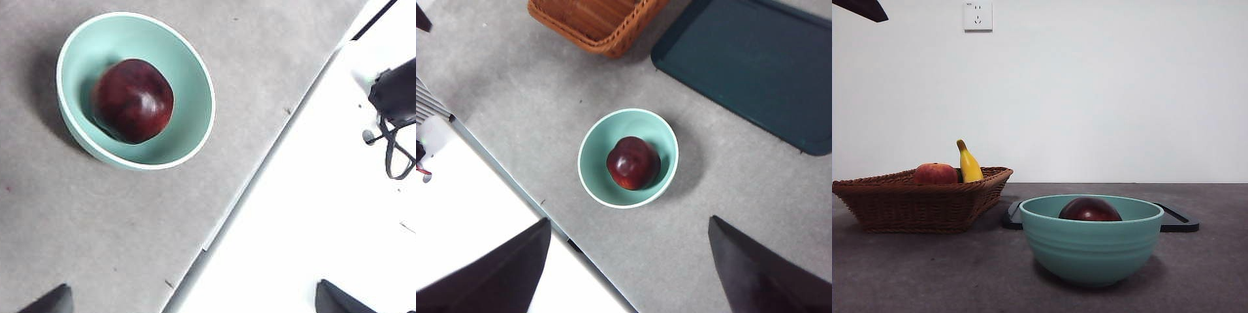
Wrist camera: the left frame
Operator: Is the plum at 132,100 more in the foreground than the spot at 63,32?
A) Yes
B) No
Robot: A)
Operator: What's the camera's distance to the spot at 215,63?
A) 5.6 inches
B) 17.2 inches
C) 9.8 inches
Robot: B)
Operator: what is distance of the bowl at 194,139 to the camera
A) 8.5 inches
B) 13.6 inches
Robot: B)
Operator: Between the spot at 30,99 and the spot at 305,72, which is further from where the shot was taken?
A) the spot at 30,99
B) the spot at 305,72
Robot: B)
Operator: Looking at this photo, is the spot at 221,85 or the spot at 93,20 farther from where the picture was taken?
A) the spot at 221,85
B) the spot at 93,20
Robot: A)
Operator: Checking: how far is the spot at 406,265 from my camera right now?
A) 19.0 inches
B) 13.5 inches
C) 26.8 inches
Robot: A)
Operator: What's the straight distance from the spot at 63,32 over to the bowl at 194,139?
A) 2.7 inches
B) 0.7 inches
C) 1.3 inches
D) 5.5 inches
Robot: D)
